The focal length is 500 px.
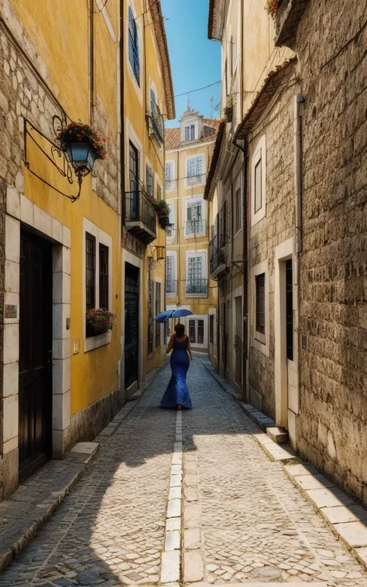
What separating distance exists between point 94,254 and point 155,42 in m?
11.8

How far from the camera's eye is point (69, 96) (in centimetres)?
643

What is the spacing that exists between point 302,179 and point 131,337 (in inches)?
291

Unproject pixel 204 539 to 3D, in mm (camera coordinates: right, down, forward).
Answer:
(159, 1836, 3727)

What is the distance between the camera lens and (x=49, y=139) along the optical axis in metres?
5.43

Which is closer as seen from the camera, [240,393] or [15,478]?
[15,478]

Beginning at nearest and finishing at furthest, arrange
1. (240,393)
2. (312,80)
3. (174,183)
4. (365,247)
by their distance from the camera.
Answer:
1. (365,247)
2. (312,80)
3. (240,393)
4. (174,183)

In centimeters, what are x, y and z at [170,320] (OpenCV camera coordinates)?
(-83, 173, 3222)

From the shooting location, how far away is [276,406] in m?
7.13

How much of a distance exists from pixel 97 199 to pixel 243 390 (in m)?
5.33

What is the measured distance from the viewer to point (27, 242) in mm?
5215

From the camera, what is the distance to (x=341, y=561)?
131 inches

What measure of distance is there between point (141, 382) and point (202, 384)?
214cm

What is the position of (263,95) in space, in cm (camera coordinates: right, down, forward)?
(124, -307, 775)

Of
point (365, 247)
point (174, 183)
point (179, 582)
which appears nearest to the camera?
point (179, 582)

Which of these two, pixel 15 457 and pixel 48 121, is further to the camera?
pixel 48 121

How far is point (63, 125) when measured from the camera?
19.8ft

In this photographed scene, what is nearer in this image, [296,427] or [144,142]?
[296,427]

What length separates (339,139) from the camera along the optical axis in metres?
4.63

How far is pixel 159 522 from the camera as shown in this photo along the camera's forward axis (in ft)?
13.4

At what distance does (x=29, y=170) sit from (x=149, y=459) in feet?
11.8

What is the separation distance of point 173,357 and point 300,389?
4673mm

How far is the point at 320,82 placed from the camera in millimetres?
5195
